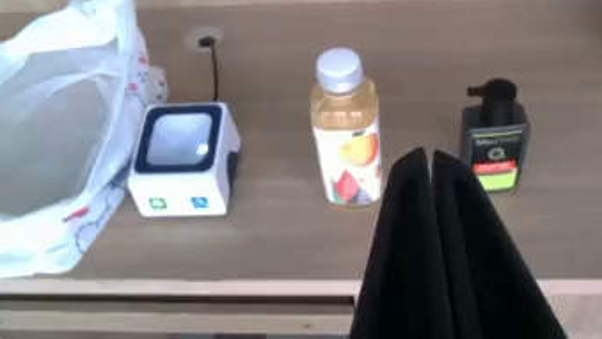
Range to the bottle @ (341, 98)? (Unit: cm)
49.8 centimeters.
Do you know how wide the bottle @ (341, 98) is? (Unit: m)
0.058 meters.
